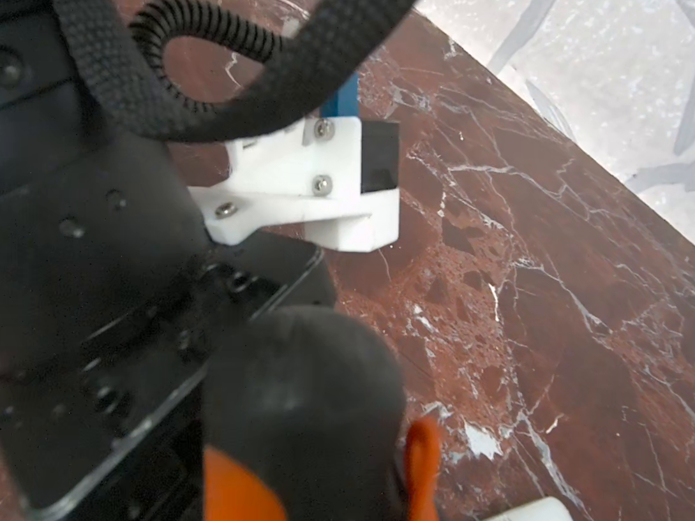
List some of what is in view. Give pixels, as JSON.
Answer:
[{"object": "screwdriver", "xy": [288, 418]}]

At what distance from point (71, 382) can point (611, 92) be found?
0.567 metres

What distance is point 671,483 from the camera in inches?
10.83

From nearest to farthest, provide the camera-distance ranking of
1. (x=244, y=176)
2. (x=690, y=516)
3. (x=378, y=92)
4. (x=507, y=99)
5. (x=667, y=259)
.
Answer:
(x=244, y=176)
(x=690, y=516)
(x=378, y=92)
(x=667, y=259)
(x=507, y=99)

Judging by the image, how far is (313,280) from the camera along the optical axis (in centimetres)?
9.4

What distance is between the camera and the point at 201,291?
9.5 cm

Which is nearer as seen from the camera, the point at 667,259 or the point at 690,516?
the point at 690,516

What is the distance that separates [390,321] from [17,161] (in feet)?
0.675

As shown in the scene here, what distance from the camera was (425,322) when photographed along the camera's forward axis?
26.1 centimetres

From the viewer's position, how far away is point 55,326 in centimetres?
7.8

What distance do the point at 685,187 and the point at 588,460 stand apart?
36.4cm

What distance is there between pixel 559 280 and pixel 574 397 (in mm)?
89

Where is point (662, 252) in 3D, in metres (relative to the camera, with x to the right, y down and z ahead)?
(0.289, -0.009, 0.429)

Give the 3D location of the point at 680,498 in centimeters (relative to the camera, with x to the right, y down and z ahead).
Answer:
(18.4, 12.3, 27.2)

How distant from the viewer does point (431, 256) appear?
29.5cm

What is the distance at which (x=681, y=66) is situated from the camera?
447 mm

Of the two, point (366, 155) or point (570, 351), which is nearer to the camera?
point (366, 155)

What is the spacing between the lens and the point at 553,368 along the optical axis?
285mm
